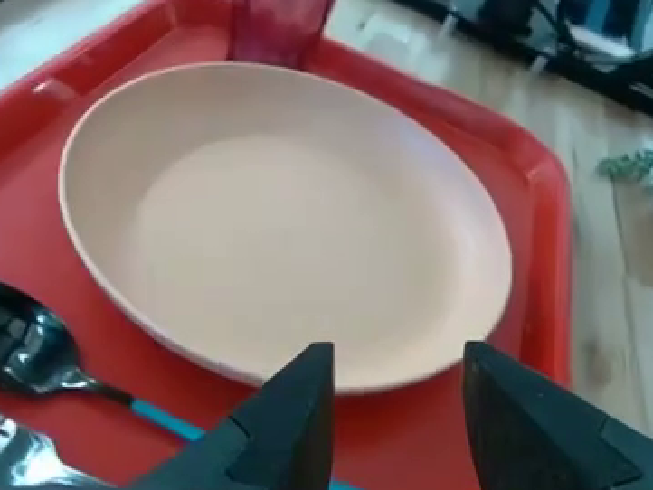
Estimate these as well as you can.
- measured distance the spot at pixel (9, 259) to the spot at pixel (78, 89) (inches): 6
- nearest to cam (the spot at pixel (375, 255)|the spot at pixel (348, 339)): spot at pixel (348, 339)
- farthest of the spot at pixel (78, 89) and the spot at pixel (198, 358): spot at pixel (78, 89)
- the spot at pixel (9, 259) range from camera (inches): 11
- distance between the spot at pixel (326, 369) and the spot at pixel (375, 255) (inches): 10
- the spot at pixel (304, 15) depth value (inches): 16
